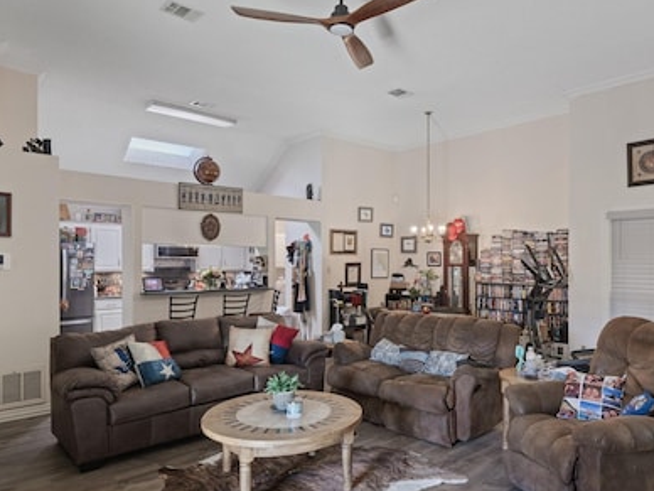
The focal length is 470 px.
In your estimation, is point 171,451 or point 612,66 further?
point 612,66

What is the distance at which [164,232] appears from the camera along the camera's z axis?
265 inches

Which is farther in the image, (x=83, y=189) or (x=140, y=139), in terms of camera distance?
(x=140, y=139)

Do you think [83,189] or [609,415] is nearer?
[609,415]

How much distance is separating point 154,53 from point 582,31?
4.38 meters

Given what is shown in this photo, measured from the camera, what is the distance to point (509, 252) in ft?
23.0

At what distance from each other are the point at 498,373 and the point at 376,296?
476cm

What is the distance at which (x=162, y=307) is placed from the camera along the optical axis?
22.1 ft

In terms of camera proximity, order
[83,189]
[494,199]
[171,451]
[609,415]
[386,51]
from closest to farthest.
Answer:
[609,415] → [171,451] → [386,51] → [83,189] → [494,199]

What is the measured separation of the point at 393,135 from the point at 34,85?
5.11 m

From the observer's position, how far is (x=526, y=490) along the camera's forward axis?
9.02 feet

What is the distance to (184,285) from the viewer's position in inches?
310

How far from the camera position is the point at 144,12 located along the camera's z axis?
452cm

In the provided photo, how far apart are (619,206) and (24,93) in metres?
6.96

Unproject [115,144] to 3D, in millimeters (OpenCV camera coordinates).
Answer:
(-3428, -1635, 8274)

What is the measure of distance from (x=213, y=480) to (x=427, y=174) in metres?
6.49

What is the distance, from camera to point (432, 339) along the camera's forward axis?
4.53 meters

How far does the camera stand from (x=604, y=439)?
228 cm

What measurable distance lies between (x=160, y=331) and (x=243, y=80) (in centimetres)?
322

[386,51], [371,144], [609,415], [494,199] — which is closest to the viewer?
[609,415]

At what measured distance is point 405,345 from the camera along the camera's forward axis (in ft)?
15.5

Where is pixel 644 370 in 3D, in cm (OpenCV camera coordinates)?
(207, 81, 282)

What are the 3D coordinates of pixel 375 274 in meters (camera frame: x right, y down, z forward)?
(0.92, 0.54, 8.56)
